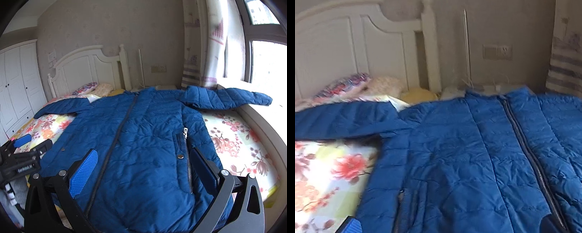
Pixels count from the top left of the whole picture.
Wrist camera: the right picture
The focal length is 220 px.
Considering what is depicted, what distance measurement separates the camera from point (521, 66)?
47.13 inches

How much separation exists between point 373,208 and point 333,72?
4.091ft

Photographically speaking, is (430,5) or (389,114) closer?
(389,114)

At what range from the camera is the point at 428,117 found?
489 mm

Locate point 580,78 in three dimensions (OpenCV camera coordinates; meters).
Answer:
(0.638, -0.204, 0.829)

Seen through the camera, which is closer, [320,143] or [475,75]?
[320,143]

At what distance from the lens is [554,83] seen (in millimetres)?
931

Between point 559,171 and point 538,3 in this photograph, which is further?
point 538,3

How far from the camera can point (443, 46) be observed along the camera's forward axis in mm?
1193

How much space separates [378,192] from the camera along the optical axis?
27.6 cm

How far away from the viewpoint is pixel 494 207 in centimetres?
22.4

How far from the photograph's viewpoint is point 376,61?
1.225 meters

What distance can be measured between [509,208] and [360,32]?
125.3cm

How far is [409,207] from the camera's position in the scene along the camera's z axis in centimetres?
24.7

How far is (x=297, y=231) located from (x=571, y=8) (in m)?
1.188

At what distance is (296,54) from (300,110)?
106.0 cm

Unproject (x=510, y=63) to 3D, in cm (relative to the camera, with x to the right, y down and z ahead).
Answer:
(41.6, -32.2, 119.9)
